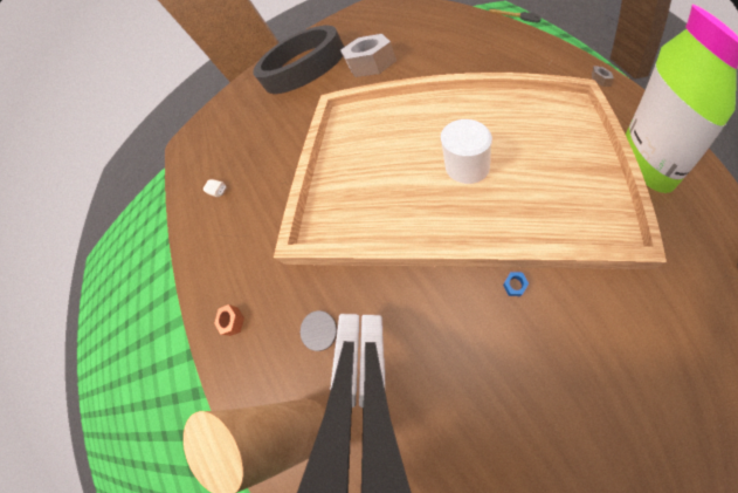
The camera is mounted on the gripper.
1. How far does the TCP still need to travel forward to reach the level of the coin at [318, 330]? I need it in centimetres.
1.0cm
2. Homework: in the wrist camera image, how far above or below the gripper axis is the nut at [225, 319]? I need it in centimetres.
down 2.6cm
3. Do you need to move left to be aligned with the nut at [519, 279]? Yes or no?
no
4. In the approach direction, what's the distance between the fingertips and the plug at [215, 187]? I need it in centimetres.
11.0cm
